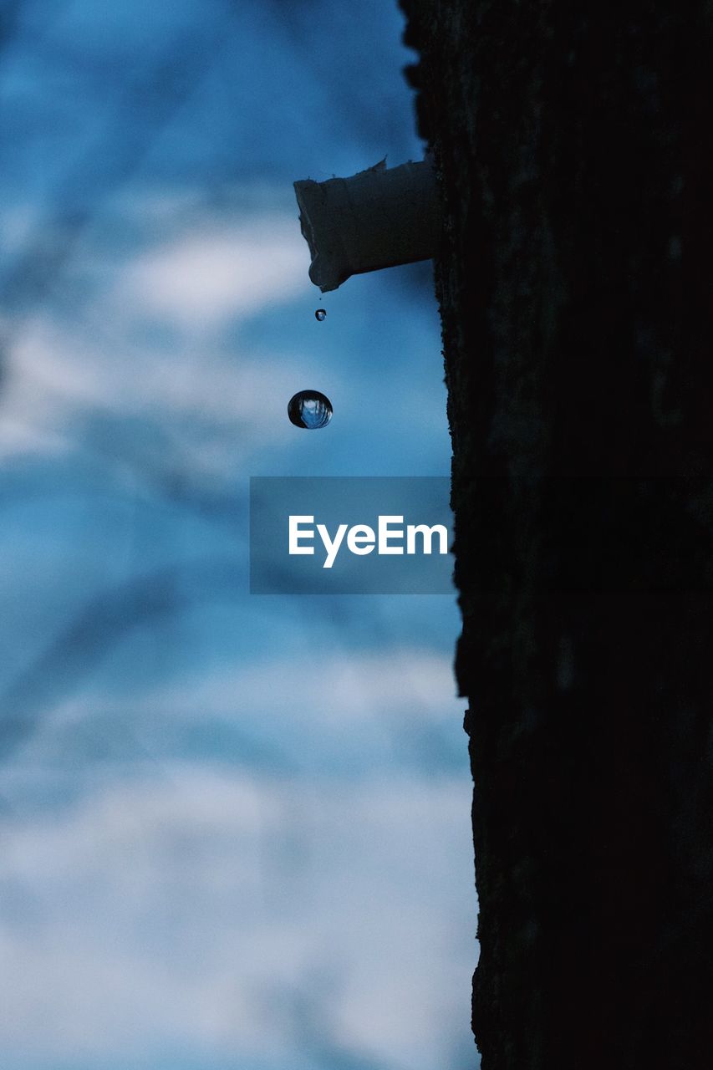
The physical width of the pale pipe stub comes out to 0.011 m.
